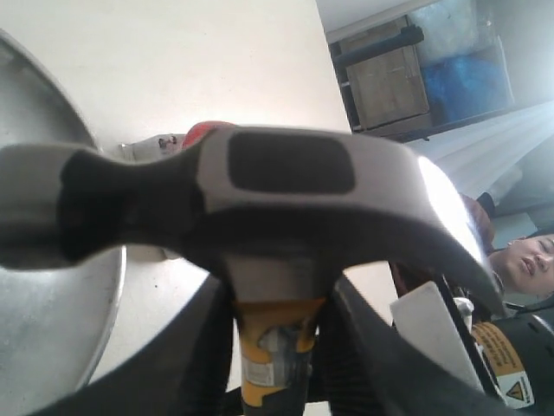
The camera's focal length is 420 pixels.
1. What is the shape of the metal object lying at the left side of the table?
The metal object has a rounded, curved outline.
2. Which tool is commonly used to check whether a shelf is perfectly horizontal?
A spirit level
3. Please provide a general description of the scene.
A hammer with a dark metallic head and an orange-yellow section below it is held between black gripper fingers above a pale tabletop. A round metal object lies on the left, and a red item is partly hidden behind the hammer. Storage containers, black equipment and a person's face are visible on the right.
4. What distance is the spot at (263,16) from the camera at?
It's about 585 mm away.
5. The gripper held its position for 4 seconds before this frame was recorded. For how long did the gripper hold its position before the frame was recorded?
The gripper held its position for 4 seconds.
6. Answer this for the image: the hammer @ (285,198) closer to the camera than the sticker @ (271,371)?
yes
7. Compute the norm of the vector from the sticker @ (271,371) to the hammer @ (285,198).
They're about 63 mm apart.
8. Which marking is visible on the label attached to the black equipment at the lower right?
A triangular warning symbol
